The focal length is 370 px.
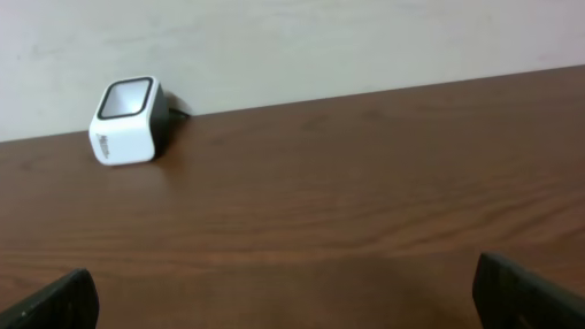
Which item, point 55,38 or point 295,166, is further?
point 55,38

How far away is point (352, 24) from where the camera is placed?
0.553 m

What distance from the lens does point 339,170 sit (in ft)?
1.416

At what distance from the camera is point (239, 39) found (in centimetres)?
56.6

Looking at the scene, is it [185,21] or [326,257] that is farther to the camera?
[185,21]

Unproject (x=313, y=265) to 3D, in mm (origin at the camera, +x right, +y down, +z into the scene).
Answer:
(17, 85, 320)

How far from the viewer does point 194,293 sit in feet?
1.009

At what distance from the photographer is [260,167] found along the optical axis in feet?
1.511

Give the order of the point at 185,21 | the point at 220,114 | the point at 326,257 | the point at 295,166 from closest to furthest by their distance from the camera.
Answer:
the point at 326,257
the point at 295,166
the point at 185,21
the point at 220,114

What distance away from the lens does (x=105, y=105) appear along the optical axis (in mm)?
520

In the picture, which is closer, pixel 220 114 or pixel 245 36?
pixel 245 36

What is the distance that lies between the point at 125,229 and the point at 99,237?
0.028m

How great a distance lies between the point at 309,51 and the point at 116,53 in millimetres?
306

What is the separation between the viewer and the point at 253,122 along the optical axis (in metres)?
0.570

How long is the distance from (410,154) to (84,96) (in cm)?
53.3

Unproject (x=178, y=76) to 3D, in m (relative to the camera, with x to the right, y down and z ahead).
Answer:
(-0.186, -0.143, 0.597)

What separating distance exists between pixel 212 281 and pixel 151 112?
0.283 m

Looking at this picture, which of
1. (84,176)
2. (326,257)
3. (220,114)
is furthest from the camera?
(220,114)

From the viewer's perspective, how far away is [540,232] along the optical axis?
318 millimetres

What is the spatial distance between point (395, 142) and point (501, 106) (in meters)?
0.167

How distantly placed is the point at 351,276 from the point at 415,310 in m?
0.054

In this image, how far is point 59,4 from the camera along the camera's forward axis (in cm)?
53.5

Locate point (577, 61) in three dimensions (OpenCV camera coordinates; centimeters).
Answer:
(43.8, -15.9, 58.6)
